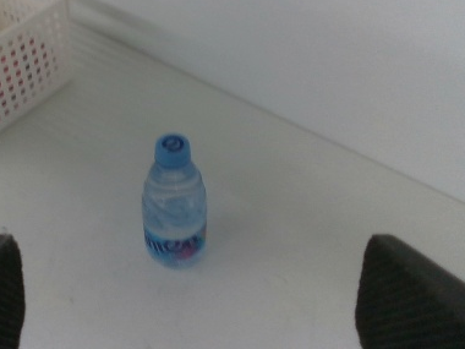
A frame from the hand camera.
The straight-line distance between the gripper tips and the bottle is 0.388 meters.
